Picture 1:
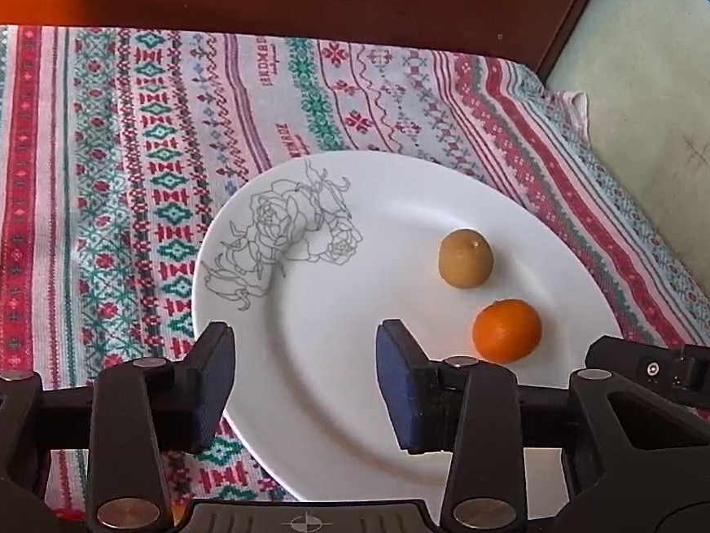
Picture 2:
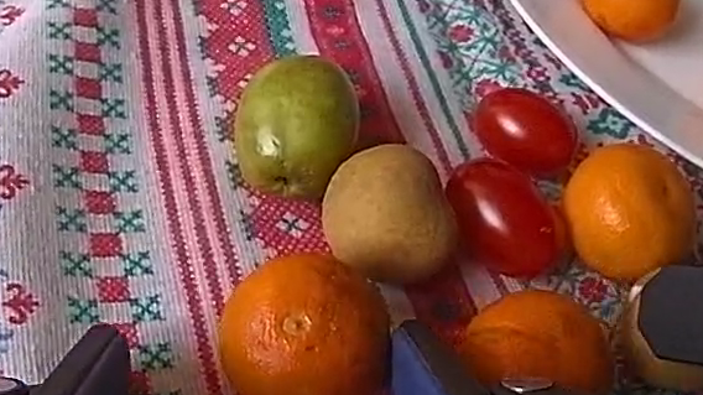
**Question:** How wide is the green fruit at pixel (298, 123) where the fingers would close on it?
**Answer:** 2.8 cm

